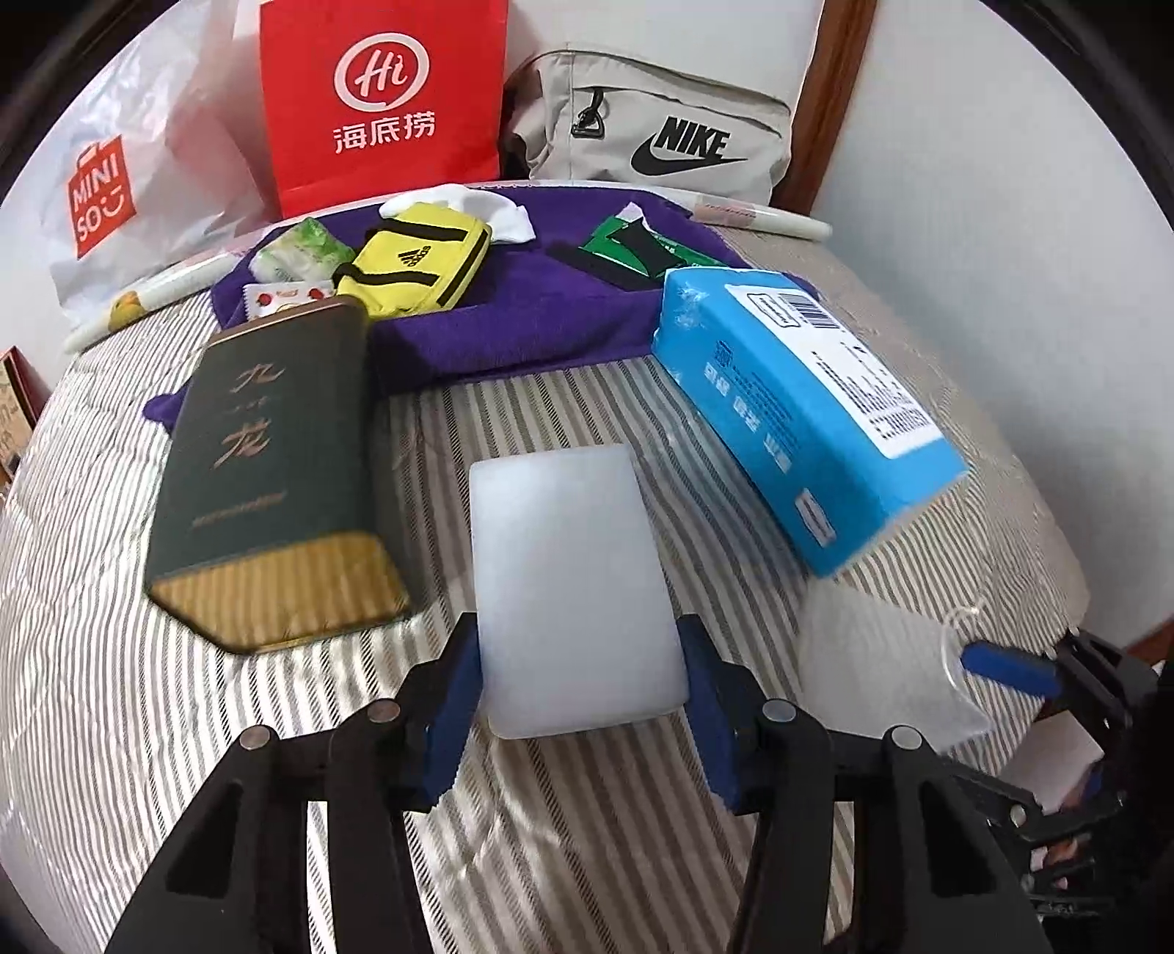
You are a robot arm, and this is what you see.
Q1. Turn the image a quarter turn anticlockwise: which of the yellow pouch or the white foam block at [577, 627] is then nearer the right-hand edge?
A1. the white foam block

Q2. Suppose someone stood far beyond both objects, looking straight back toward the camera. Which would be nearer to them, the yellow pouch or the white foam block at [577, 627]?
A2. the yellow pouch

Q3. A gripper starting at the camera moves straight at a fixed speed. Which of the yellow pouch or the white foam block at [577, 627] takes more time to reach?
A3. the yellow pouch

